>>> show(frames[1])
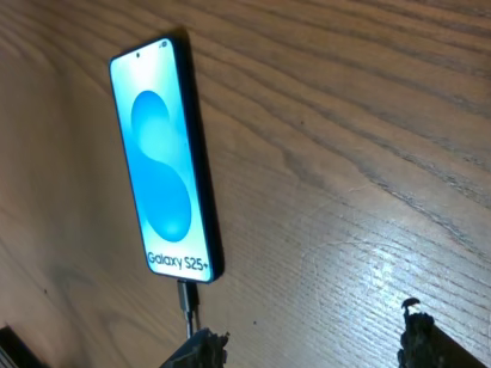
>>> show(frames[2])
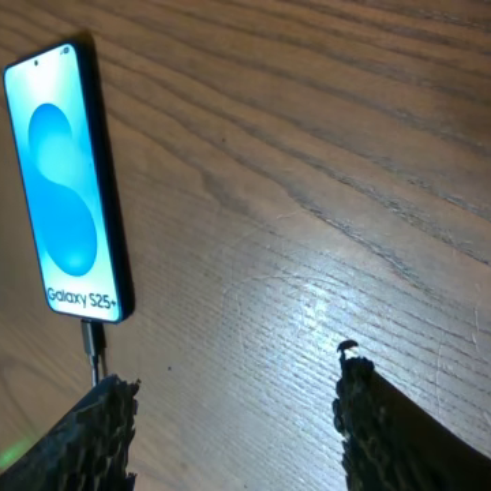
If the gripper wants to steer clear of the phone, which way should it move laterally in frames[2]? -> right
